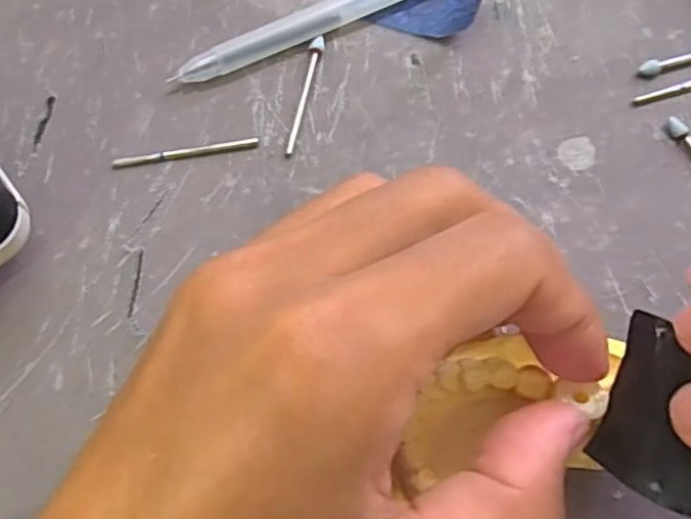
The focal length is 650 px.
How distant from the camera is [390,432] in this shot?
4.19 inches

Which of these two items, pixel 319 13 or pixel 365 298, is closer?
pixel 365 298

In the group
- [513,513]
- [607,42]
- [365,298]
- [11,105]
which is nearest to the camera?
[365,298]

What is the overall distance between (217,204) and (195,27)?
0.208 ft

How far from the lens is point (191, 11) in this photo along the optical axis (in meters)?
0.203

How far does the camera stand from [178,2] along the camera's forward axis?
8.03 inches

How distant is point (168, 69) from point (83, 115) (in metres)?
0.031

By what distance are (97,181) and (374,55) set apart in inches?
3.75

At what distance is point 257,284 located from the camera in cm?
11.4

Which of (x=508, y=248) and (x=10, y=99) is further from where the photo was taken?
(x=10, y=99)

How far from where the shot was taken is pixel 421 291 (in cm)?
11.0

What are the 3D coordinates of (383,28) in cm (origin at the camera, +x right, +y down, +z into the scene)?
(1.2, -7.5, 20.8)

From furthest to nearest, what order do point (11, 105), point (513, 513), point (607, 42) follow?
1. point (607, 42)
2. point (11, 105)
3. point (513, 513)

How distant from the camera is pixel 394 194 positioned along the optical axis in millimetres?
131

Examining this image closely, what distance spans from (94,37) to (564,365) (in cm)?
16.6

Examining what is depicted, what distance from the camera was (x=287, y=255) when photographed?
11.9 cm

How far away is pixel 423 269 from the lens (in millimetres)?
113

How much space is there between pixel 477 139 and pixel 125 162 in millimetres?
106

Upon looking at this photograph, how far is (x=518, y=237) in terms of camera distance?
121mm

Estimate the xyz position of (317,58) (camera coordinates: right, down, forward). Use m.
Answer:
(-0.009, -0.064, 0.199)

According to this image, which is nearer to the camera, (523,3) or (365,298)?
(365,298)

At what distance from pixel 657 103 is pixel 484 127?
0.171 ft

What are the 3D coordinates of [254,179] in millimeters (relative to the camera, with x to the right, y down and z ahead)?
(-28, -24, 189)
